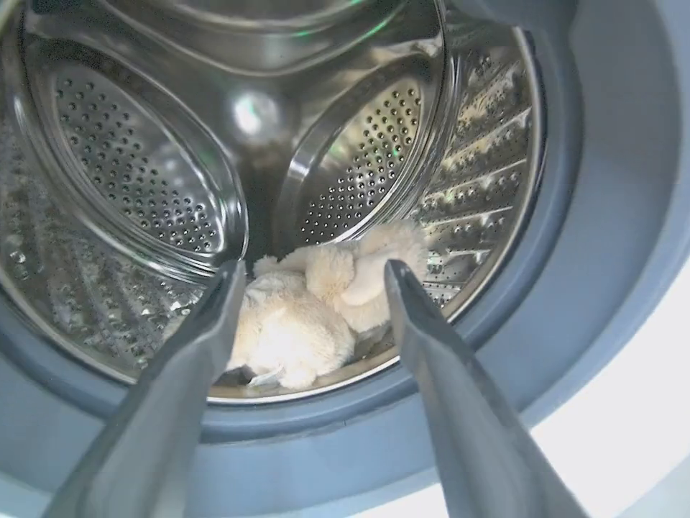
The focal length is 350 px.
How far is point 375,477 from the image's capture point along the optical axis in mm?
232

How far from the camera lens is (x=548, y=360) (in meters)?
0.219

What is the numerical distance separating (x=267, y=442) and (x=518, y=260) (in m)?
0.220

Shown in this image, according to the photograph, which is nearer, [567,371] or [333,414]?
[567,371]

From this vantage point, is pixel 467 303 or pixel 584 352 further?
pixel 467 303

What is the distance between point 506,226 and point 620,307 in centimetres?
9.4

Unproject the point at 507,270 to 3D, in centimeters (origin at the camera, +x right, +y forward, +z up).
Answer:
(11.7, 26.2, -0.8)

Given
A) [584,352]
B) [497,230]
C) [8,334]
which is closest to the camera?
[8,334]

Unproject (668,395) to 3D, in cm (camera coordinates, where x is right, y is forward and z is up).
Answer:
(20.5, 22.8, -8.7)

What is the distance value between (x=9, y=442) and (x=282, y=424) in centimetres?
16.9

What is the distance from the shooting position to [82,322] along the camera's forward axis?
20.1 centimetres

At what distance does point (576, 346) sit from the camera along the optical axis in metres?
0.208

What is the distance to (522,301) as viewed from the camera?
0.249 meters

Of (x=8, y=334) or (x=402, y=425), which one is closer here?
(x=8, y=334)

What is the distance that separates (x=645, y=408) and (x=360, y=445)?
18.9cm

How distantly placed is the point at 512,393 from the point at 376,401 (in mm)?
99

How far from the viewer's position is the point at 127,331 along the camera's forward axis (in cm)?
23.3

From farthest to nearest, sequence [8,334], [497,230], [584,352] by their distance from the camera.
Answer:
[497,230]
[584,352]
[8,334]

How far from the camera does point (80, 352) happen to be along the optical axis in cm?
19.1

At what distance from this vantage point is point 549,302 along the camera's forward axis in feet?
0.740

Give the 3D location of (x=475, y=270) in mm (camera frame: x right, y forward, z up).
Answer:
(102, 286, -9)

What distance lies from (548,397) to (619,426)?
0.248ft

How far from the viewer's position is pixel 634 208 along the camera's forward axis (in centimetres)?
17.1
